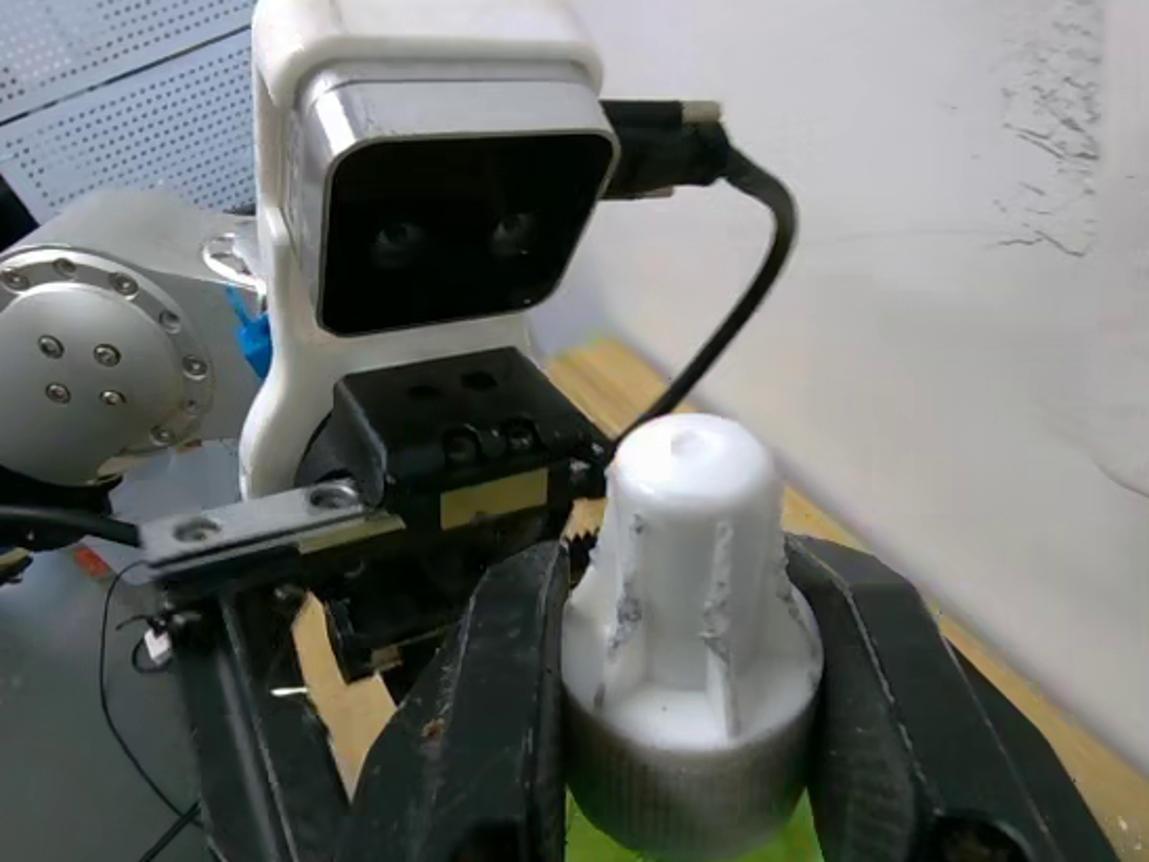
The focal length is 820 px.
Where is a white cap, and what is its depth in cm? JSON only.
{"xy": [690, 636], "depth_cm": 7.1}
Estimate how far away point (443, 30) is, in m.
0.099
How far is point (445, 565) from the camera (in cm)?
13.8
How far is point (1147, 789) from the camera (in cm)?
30.2
